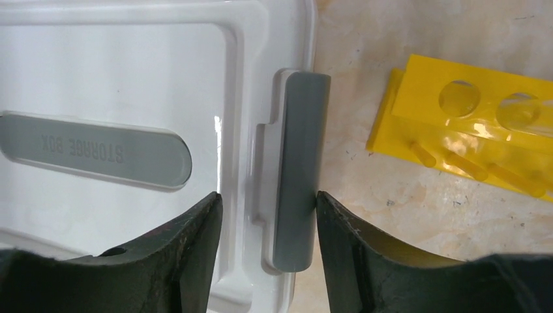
gripper lateral delta to the lid (centimeters): 7.4 left
sideways offset of the grey latch at 308,85 from fingertips (centimeters): 1.9 right
TCP approach distance the lid (centimeters): 5.5
